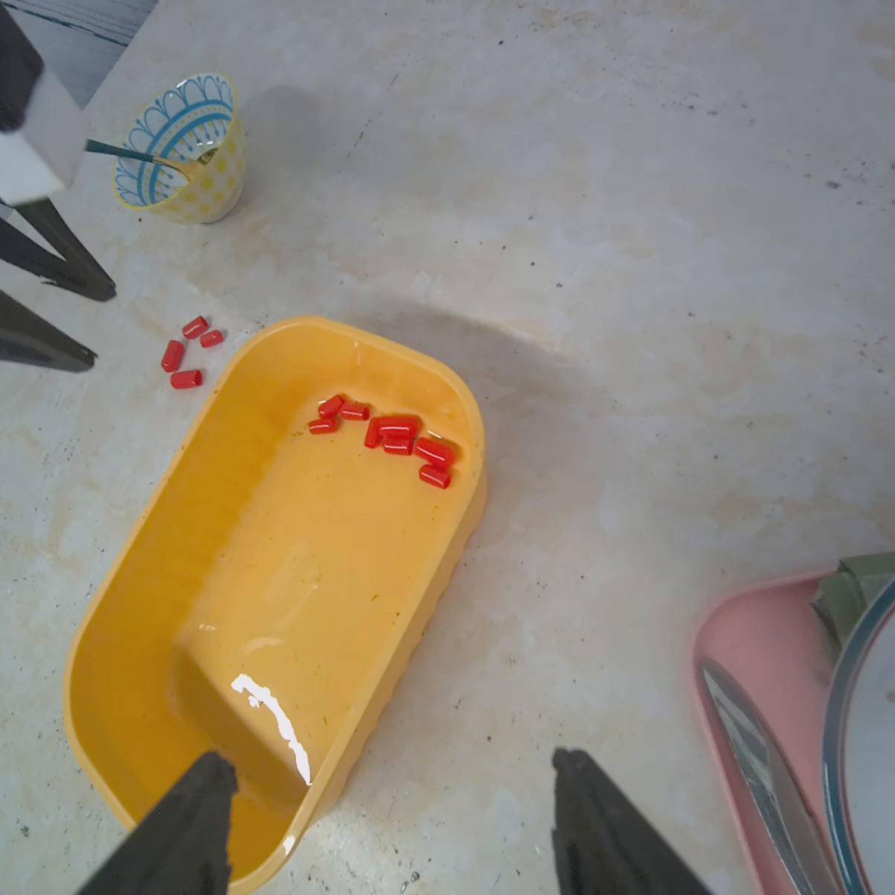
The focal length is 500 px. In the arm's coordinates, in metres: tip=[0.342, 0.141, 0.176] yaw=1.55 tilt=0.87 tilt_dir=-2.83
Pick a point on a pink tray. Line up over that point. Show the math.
Pink tray: pixel (755, 635)
Where the gripper would land: (521, 706)
Offset right in the picture ≈ 0.101 m
Offset up in the picture ≈ 0.029 m
Picture right, in the arm's axes = (cos(yaw), sin(yaw)) = (cos(1.55), sin(1.55)) = (0.021, 1.000)
Picture up, in the arm's axes = (-sin(yaw), cos(yaw)) = (-1.000, 0.021)
Move = offset right · picture right + offset up · picture up = 0.101 · (0.021, 1.000) + 0.029 · (-1.000, 0.021) = (-0.027, 0.102) m
Goal = tip + move = (0.342, 0.141) + (-0.027, 0.102) = (0.315, 0.243) m
Length of the move = √((-0.027)² + 0.102²) = 0.106 m
Lined up already (within 0.02 m)? 0.106 ≥ 0.02, so no
